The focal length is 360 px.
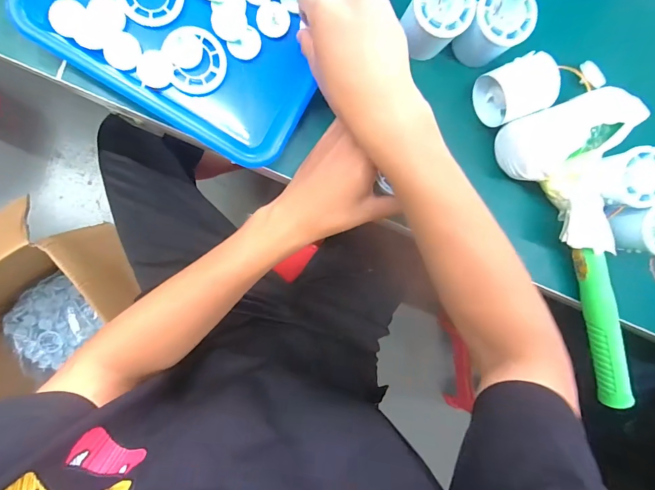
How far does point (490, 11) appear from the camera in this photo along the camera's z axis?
335 millimetres

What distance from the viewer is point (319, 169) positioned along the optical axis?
0.310 meters

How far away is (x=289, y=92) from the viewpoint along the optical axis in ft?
1.138

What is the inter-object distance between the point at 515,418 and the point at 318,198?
21.7 centimetres

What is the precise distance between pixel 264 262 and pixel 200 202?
26.2 cm

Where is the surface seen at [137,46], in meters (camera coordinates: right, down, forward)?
(-0.174, -0.181, 0.318)

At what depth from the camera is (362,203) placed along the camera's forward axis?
0.325 metres

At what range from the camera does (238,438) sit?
0.284 meters

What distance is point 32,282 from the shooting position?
861mm

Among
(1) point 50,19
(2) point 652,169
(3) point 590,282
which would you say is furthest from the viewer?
(3) point 590,282

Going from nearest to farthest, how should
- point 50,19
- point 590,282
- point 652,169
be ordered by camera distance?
point 50,19 < point 652,169 < point 590,282

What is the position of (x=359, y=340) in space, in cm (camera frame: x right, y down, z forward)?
(4.8, 15.2, 56.9)

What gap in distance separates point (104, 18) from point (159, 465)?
14.63 inches

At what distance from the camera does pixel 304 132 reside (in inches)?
14.69

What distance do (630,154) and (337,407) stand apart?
14.33 inches

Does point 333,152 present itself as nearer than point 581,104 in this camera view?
Yes

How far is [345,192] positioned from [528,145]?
18.9 centimetres

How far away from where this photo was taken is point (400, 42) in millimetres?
283

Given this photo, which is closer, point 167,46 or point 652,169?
point 167,46

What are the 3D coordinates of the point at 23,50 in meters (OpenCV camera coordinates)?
(-0.282, -0.180, 0.316)

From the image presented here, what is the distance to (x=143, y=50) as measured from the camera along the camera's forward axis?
1.048ft

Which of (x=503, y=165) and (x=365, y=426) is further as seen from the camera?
(x=503, y=165)

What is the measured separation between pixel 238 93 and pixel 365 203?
0.163 meters
